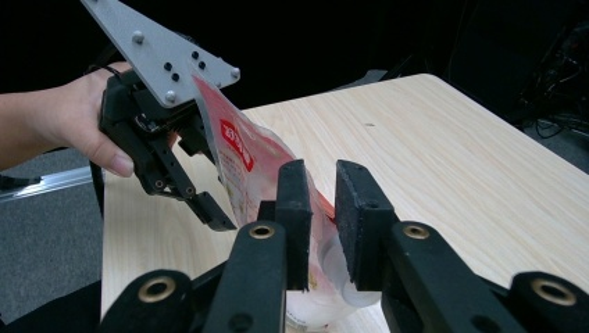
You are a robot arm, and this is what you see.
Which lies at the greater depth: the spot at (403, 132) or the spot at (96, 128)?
That would be the spot at (403, 132).
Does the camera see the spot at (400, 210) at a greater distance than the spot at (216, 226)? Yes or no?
yes
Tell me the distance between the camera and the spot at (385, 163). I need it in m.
It's 0.412 metres away.
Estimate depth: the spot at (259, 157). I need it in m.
Maybe 0.166 metres.
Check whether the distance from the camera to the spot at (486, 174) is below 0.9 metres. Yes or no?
yes
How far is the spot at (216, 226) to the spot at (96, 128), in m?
Approximately 0.114 metres.
